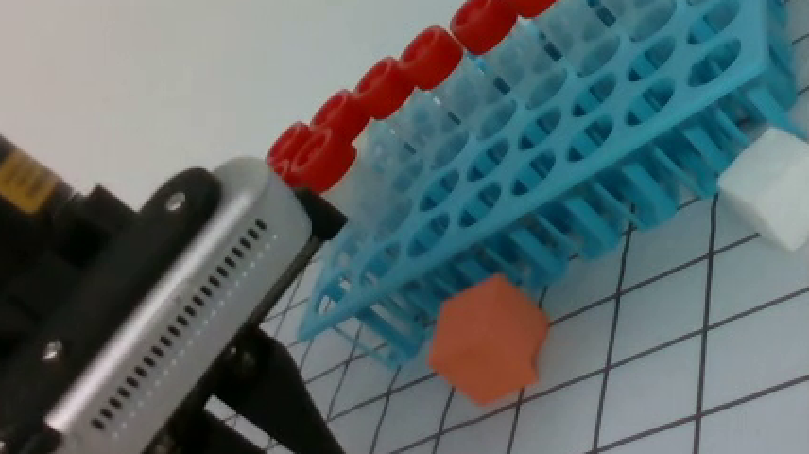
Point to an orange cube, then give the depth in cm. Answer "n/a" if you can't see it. (488, 337), 44.1 cm
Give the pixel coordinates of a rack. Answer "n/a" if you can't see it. (588, 144)
